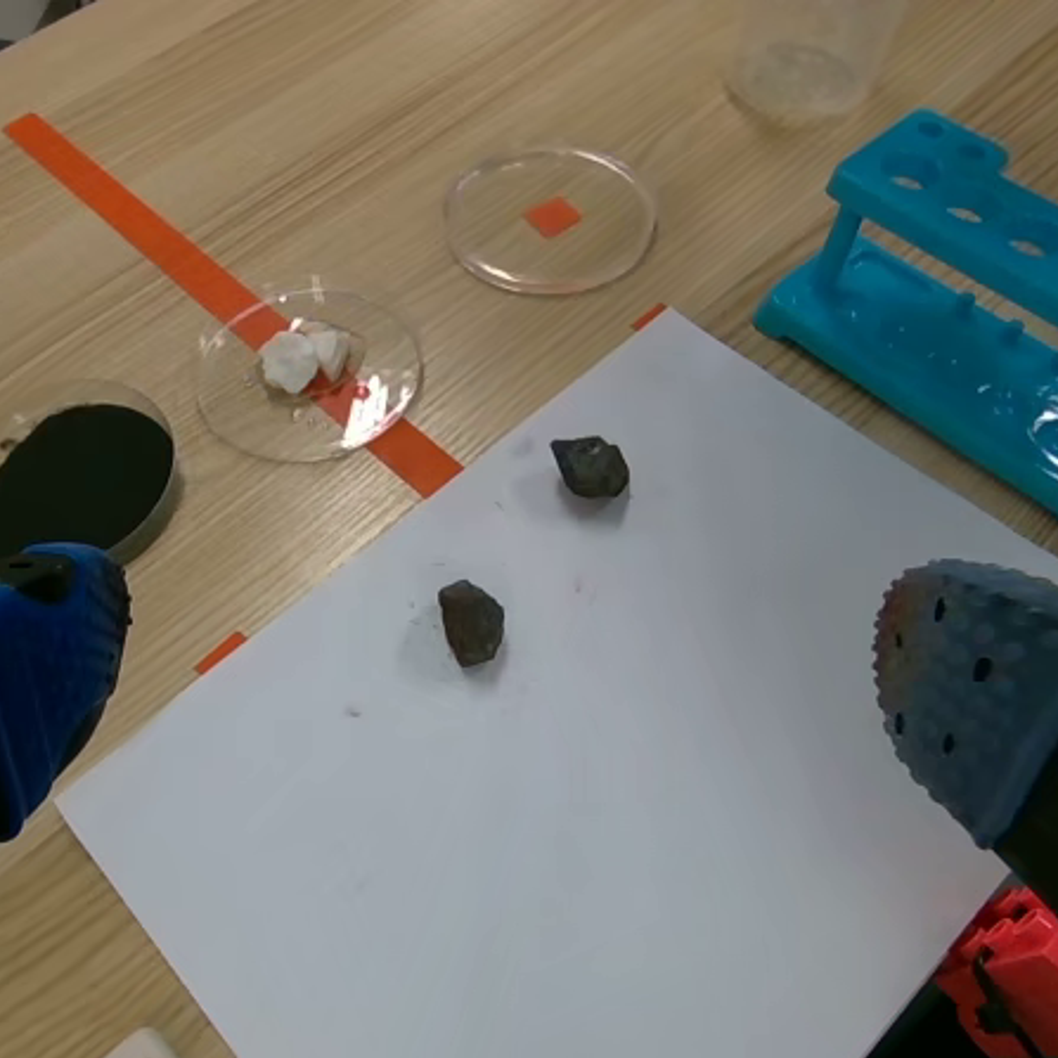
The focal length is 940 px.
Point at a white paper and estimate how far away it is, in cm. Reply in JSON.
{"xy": [626, 855], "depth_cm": 32.3}
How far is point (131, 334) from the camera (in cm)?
46.0
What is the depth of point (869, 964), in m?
0.300
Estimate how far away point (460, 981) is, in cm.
30.8
